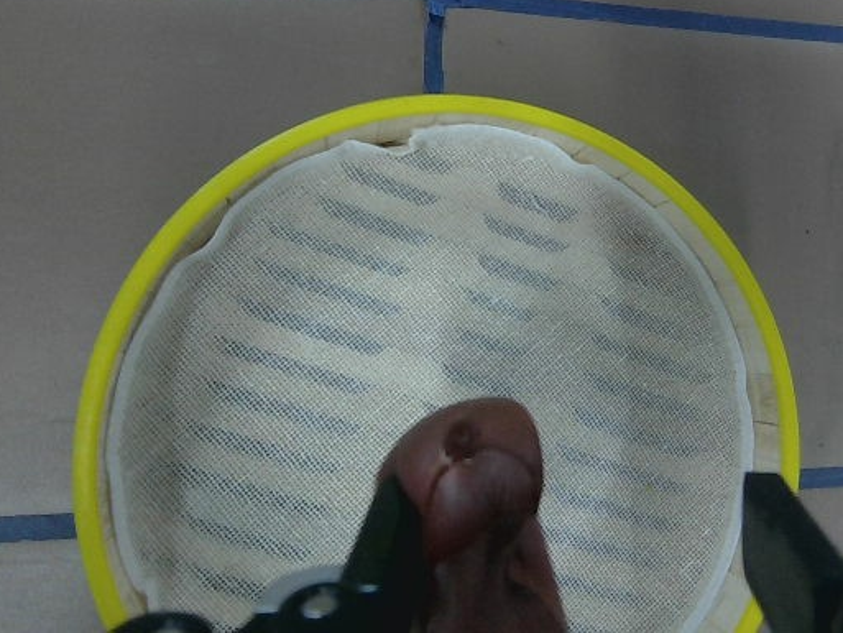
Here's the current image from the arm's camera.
### How far to go forward till I'm level with the top tray at column 630, row 403?
1: 22 centimeters
2: 12 centimeters
2

### distance left right from fingers to the top tray at column 630, row 403?
1: 3 centimeters right
2: 3 centimeters left
1

